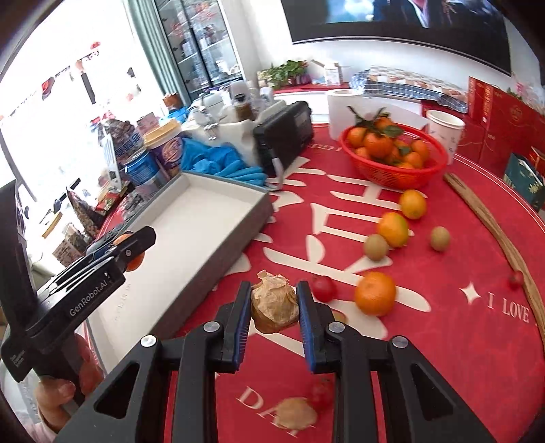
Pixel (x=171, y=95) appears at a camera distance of 154.8 centimetres.
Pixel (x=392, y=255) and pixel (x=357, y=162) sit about 13.4 centimetres from each other.
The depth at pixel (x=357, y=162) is 25.6 centimetres.
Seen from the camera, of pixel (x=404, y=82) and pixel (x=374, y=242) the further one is pixel (x=404, y=82).
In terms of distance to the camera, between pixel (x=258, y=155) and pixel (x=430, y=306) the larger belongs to pixel (x=258, y=155).
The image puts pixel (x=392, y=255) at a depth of 19.2 centimetres.
